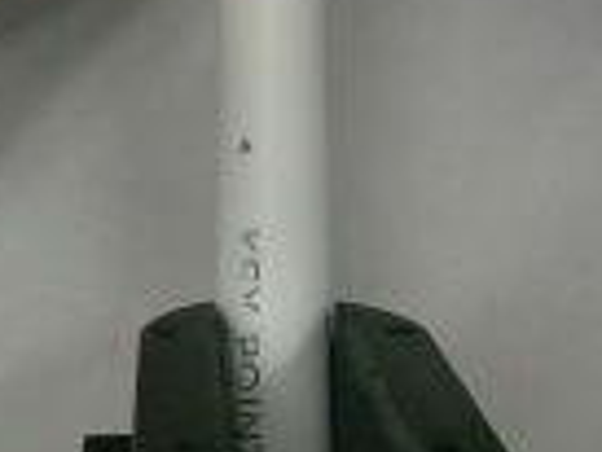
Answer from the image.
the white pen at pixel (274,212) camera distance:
93 millimetres.
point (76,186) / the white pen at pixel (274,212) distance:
56 millimetres.
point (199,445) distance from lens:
70 millimetres.
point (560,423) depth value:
129 millimetres.
